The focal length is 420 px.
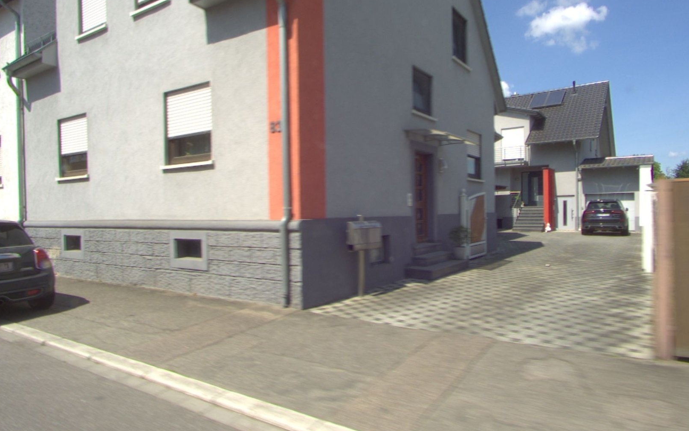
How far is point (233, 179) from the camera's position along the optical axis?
6.87m

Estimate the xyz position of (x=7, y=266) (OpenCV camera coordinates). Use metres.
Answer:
(-4.82, 0.70, 6.22)

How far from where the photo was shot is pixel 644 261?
33.2ft

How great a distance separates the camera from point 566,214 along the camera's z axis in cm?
2477

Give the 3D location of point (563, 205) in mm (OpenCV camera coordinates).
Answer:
(13269, -607, 24731)

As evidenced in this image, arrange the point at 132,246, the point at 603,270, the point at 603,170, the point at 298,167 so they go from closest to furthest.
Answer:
the point at 298,167
the point at 132,246
the point at 603,270
the point at 603,170

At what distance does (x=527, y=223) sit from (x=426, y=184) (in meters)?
17.4

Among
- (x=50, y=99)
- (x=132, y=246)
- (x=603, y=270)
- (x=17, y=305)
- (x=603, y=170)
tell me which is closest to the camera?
(x=17, y=305)

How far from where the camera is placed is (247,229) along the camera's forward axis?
6.63 meters

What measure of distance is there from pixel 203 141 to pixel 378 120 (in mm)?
3215

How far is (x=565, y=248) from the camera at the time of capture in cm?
1336

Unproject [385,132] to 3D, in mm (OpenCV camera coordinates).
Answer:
(792, -1518, 7945)

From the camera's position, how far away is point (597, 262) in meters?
10.3

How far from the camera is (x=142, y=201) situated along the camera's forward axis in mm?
8249

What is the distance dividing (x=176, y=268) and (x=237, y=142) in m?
2.57

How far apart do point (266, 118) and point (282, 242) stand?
185cm

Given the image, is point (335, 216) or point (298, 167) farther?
point (335, 216)

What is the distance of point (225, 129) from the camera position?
22.7ft

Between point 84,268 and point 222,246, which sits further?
point 84,268

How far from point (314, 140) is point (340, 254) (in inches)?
71.1

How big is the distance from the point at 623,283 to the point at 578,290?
1.28m

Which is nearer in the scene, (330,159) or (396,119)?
(330,159)

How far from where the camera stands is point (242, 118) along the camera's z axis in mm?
6709
